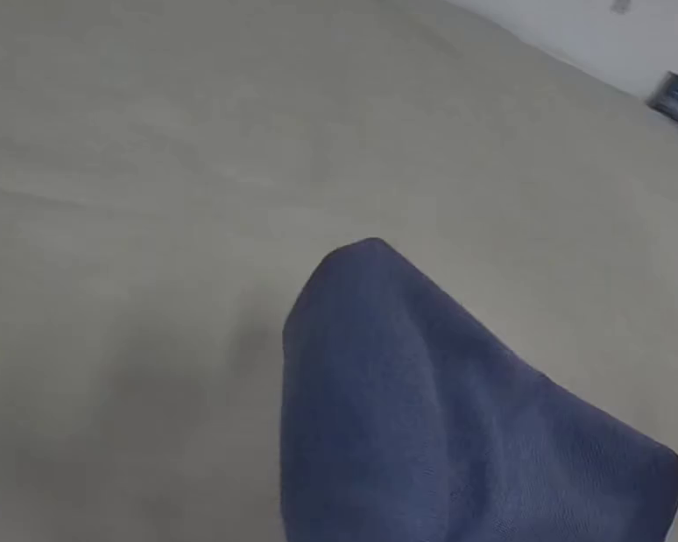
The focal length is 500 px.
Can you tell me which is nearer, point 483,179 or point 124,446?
point 124,446

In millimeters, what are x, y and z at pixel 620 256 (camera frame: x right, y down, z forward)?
(254, -21, 408)

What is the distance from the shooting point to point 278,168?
0.314 meters

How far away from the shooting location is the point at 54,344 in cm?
19.1

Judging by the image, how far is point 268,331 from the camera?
0.232m

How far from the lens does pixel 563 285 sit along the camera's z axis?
341 millimetres

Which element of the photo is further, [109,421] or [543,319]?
[543,319]

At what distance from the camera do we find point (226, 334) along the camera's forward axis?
223mm

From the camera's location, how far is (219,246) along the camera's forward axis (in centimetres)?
25.6

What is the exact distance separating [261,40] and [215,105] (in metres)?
0.141

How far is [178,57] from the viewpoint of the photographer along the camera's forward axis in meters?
0.372

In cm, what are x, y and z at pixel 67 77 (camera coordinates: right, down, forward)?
(-19.4, -14.4, 31.3)

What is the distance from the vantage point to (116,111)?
0.303m

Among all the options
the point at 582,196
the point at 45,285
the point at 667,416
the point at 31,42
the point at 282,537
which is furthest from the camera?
the point at 582,196

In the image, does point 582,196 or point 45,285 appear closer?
point 45,285

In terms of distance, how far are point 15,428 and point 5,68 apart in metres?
0.280

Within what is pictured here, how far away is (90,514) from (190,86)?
297 millimetres

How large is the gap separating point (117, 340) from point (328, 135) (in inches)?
8.66

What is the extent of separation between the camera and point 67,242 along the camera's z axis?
22.6cm

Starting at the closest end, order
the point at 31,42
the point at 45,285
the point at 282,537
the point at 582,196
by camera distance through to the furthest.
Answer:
the point at 282,537
the point at 45,285
the point at 31,42
the point at 582,196

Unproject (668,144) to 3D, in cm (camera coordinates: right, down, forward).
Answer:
(63.7, -27.5, 83.1)

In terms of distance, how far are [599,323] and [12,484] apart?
1.186ft

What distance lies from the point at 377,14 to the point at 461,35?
152mm
